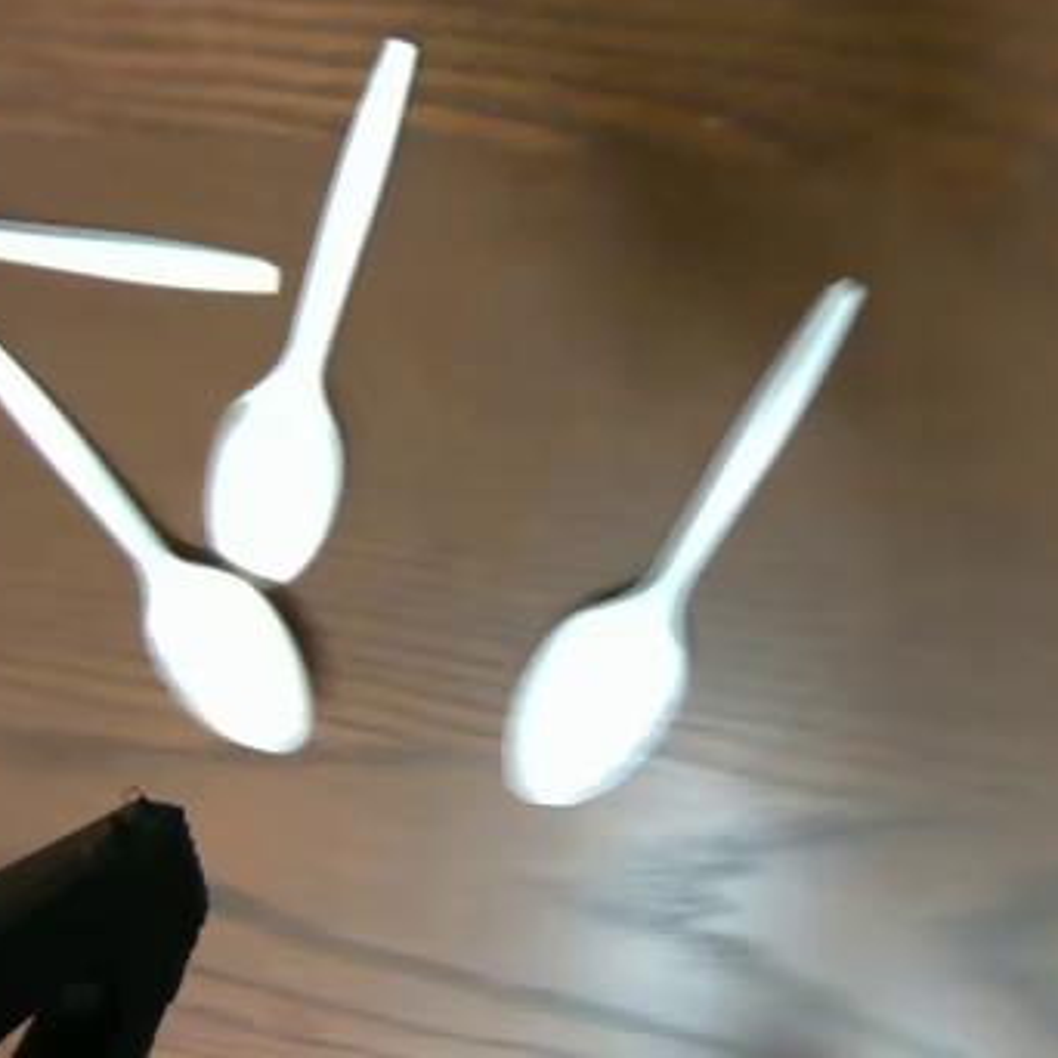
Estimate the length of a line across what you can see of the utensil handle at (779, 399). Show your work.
Physical span ≈ 10.2 cm
Edges: (664, 586), (854, 281)
Span in the image = √((854 − 664)² + (586 − 281)²) = 359 px
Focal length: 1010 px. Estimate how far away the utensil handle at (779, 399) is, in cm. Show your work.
Distance from the camera = focal length × physical span / span in the image = 1010 × 10.2 / 359 = 28.7 cm
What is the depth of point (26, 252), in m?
0.316
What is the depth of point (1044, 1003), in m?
0.282
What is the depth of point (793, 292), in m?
0.287
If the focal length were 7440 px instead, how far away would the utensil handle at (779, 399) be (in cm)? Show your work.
Distance from the camera = focal length × physical span / span in the image = 7440 × 10.2 / 359 = 211.4 cm
